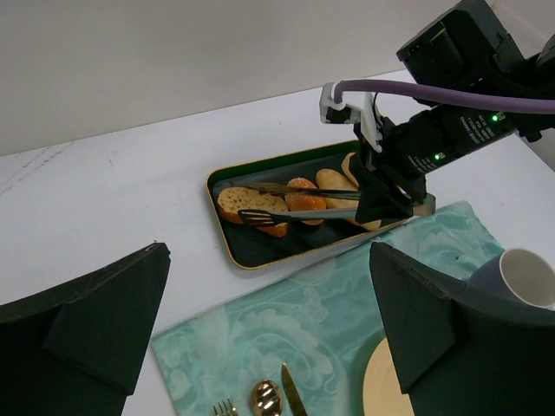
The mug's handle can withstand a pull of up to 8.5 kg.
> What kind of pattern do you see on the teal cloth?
pale, swirling floral shapes
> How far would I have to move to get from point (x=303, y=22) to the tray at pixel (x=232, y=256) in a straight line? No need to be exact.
Roughly 16 in.
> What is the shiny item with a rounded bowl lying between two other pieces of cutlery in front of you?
a spoon
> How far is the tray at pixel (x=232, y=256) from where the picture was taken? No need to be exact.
19 in or so.
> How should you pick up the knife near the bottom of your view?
by its handle, not the blade
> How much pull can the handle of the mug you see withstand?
8.5 kg
